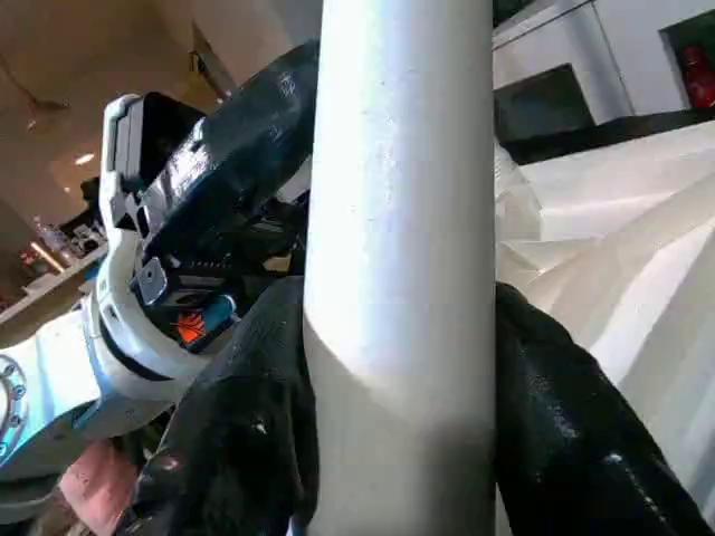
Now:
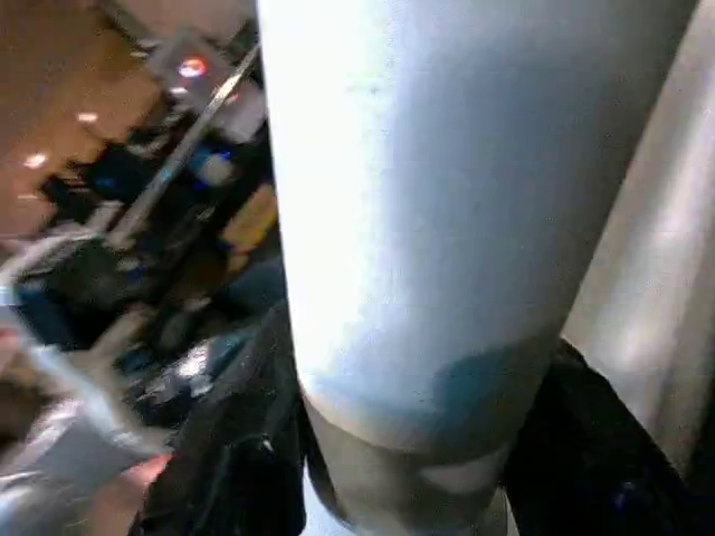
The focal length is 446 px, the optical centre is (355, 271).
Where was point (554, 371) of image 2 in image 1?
on the gripper
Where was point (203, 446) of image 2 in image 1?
on the gripper
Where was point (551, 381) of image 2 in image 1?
on the gripper
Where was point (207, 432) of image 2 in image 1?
on the gripper
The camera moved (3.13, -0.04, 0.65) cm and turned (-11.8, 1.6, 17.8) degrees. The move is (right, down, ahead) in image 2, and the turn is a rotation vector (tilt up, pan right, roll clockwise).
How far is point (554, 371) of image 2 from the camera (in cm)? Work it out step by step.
Match in image 1: it moves with the camera, so can't triangulate
Estimated depth ≈ 7.5 cm
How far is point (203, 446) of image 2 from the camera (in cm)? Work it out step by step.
Match in image 1: it moves with the camera, so can't triangulate
Estimated depth ≈ 6.1 cm
